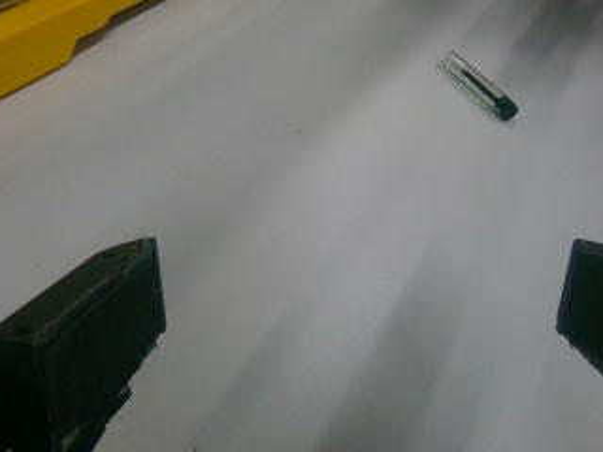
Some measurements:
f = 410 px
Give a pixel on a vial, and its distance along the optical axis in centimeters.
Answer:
(479, 87), 22.1 cm
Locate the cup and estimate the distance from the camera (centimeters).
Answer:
Not in this picture
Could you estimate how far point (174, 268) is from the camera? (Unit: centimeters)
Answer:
15.4
